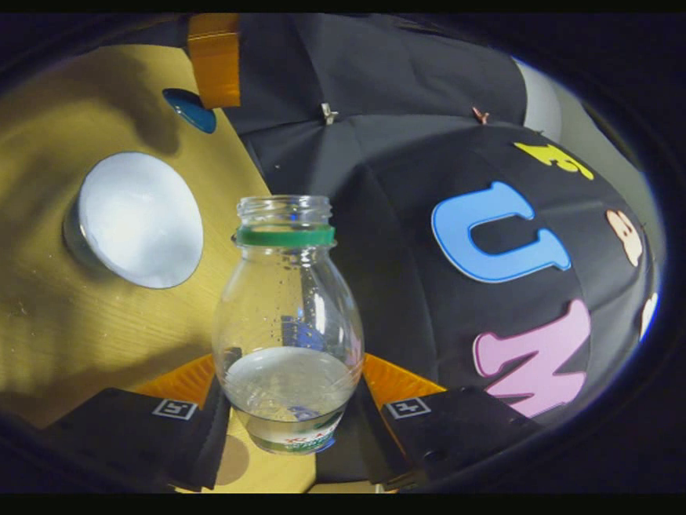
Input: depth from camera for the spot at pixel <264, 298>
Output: Close to 8.7 cm.
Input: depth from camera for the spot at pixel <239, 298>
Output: Close to 8.8 cm.
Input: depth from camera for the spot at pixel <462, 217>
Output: Close to 46.6 cm.
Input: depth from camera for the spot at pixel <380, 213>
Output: Close to 50.6 cm.
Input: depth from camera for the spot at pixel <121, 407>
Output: Close to 4.7 cm.
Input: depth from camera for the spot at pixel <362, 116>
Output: Close to 49.7 cm.
